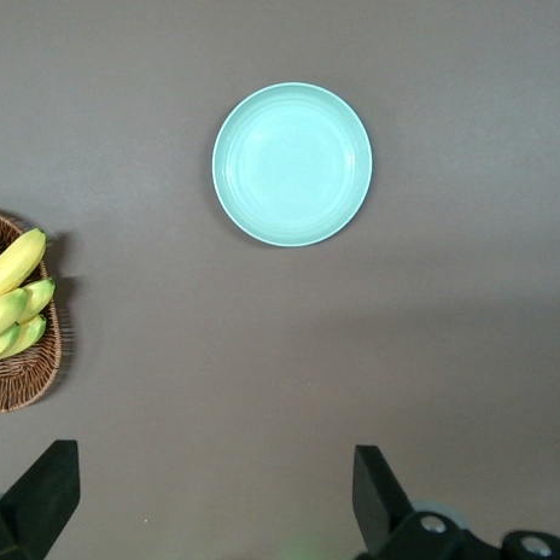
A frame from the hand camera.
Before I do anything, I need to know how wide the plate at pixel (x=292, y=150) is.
Maybe 19.8 centimetres.
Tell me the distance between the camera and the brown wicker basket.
Looks like 65.0 centimetres.
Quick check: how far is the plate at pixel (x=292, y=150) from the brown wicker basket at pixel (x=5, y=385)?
They're about 50.6 centimetres apart.
